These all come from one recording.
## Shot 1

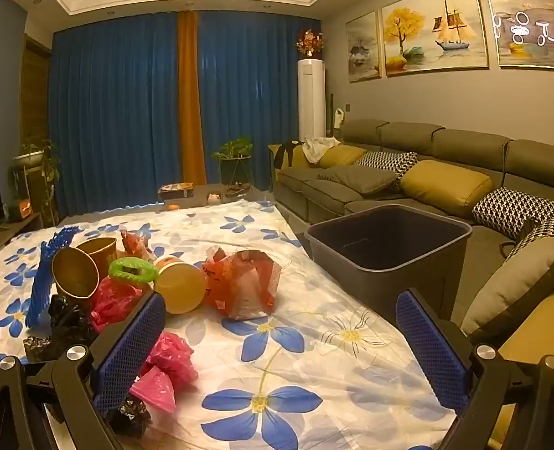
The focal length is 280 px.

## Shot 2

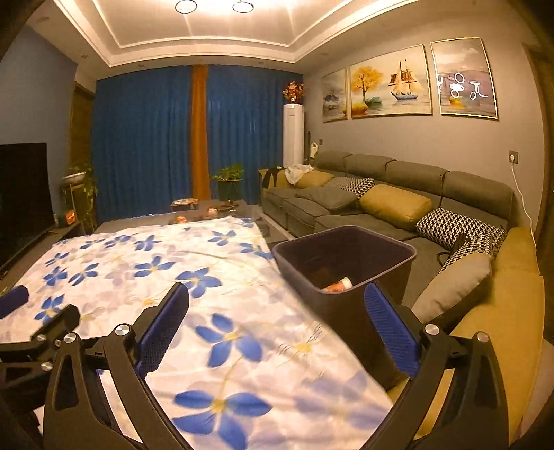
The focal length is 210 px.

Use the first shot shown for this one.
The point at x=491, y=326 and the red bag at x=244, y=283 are 0.53 m apart.
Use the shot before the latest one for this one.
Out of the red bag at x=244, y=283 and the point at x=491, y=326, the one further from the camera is the point at x=491, y=326.
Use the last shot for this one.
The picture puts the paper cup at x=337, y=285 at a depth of 0.51 m.
